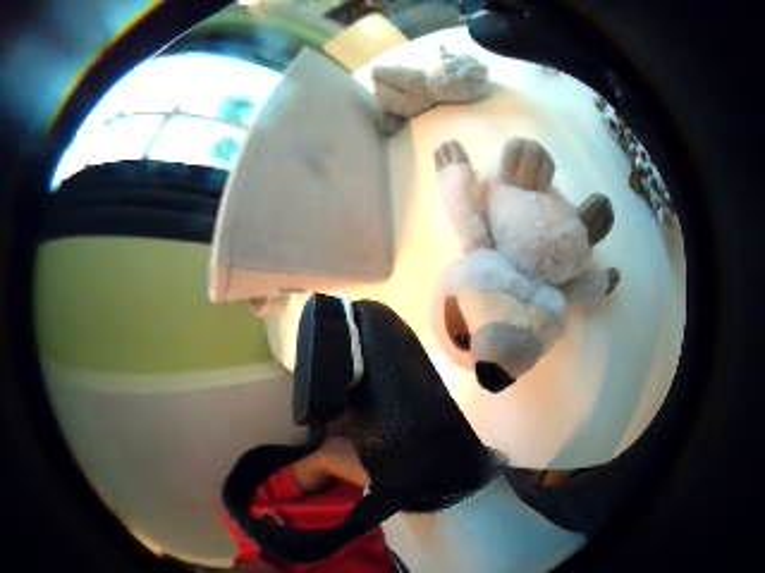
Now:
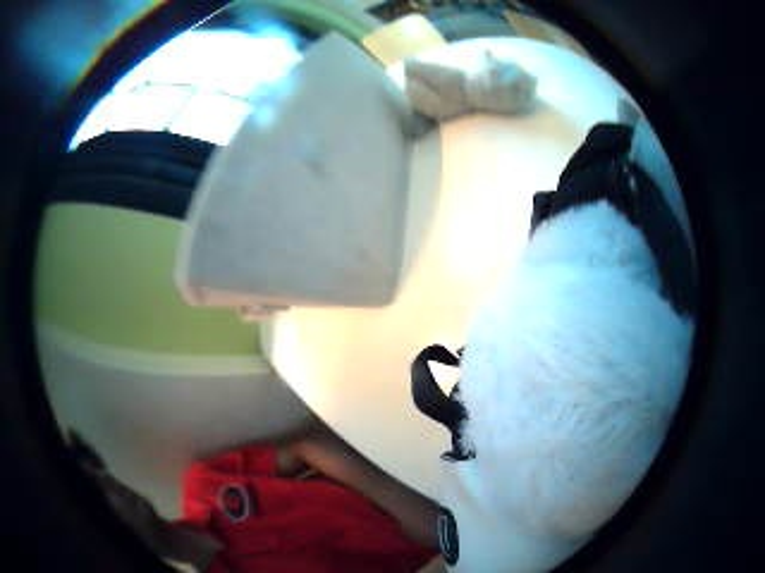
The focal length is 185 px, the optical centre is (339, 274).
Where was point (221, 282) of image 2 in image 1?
[251, 262]
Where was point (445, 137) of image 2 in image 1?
[415, 130]
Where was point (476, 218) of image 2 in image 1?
[451, 193]
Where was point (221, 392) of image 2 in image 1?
[239, 400]
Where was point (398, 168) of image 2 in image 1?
[378, 162]
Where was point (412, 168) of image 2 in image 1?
[390, 160]
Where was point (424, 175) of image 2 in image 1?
[401, 165]
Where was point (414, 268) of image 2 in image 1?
[405, 244]
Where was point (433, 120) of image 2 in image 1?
[403, 118]
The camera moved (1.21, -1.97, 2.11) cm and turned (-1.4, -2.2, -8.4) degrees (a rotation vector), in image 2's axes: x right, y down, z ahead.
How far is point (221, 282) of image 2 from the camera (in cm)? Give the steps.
Same point in image 1: (251, 262)
Lens distortion: too large to triangulate
Estimated depth ≈ 7.8 cm
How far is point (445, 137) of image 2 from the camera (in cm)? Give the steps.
Same point in image 1: (415, 130)
Lens distortion: too large to triangulate
Estimated depth ≈ 15.3 cm
